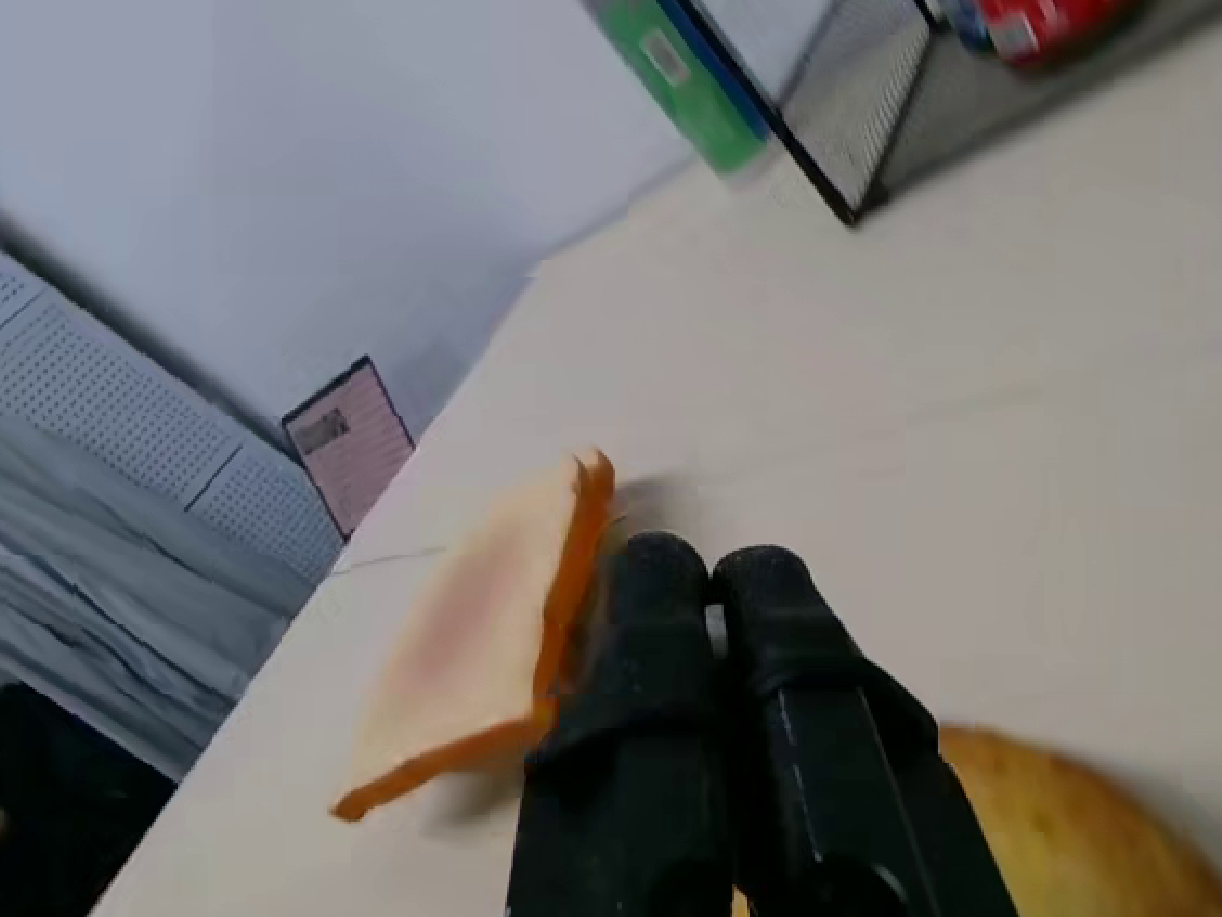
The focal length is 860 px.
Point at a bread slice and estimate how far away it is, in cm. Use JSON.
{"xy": [462, 699], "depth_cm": 26.7}
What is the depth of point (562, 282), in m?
0.755
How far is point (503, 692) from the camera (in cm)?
25.1
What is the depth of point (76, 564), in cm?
122.5
